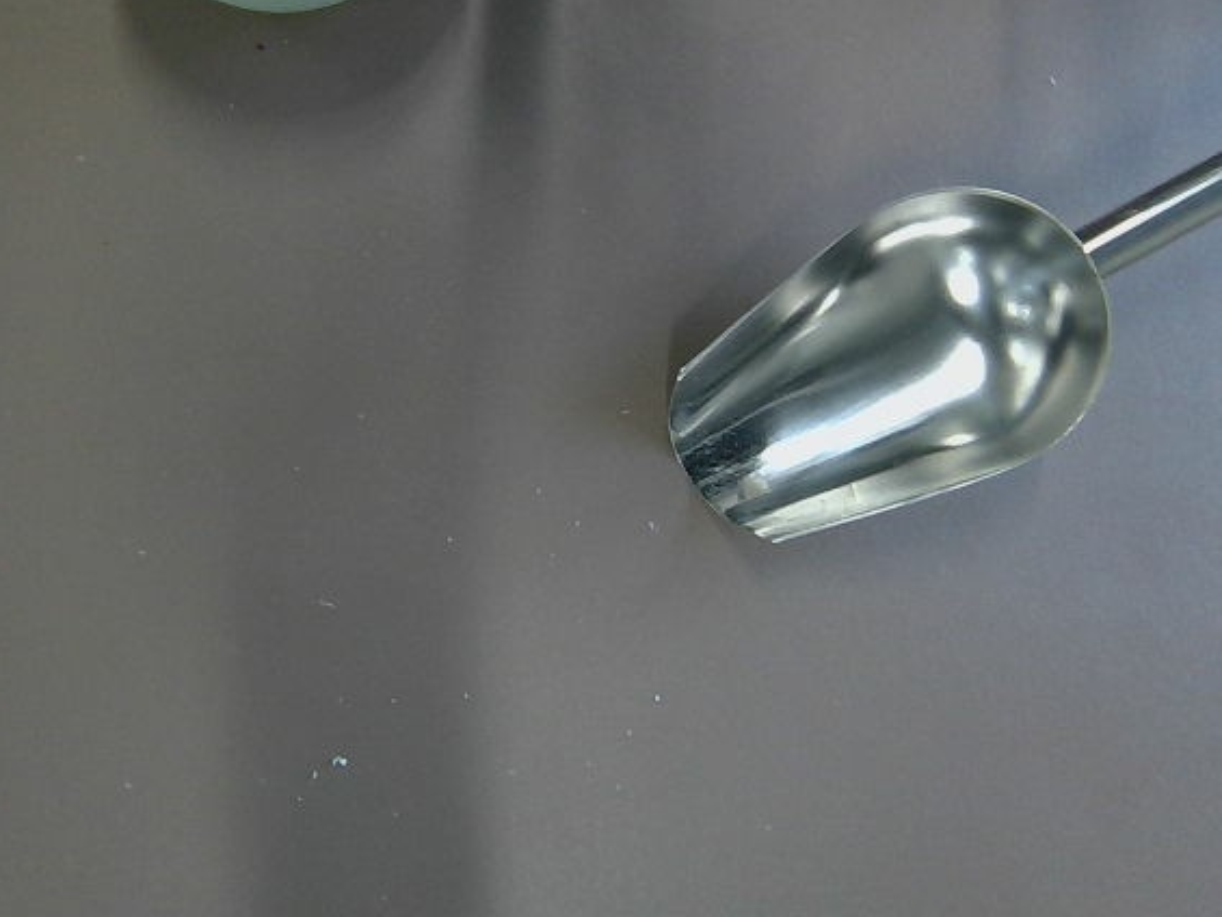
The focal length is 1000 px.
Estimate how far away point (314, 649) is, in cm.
37.0
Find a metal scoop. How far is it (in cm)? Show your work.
Location: (898, 388)
Opposite edges: (913, 198), (1002, 471)
Size in pixels = sqrt((1002 - 913)^2 + (471 - 198)^2) = 287 px
True size: about 9.7 cm
Depth = focal length * true size / size in pixels = 1000 * 9.7 / 287 = 33.8 cm
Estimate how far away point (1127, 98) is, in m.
0.38
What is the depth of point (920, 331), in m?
0.35
